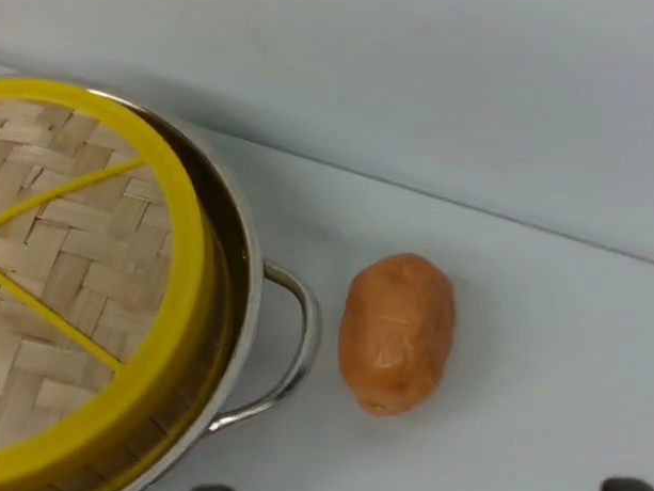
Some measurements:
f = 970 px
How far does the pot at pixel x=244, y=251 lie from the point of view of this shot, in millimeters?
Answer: ~516 millimeters.
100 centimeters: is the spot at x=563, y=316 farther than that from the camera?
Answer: No.
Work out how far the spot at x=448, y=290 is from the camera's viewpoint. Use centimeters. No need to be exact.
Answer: ~54 centimeters.
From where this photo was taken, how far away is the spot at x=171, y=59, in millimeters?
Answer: ~607 millimeters.
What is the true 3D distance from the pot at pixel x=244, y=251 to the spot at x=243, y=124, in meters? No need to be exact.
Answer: ~0.14 meters.
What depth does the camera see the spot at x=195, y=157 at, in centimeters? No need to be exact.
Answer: ~55 centimeters.
